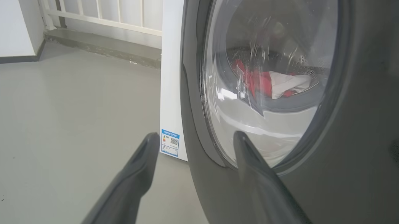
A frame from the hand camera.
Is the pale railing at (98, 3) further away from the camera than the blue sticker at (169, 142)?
Yes.
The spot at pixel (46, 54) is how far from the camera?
Approximately 1426 millimeters.
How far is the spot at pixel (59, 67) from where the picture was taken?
Approximately 1281 millimeters.
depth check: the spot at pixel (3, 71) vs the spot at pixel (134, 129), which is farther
The spot at pixel (3, 71).
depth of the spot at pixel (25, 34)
Approximately 1200 millimeters.
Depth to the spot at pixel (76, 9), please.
Approximately 1332 millimeters.
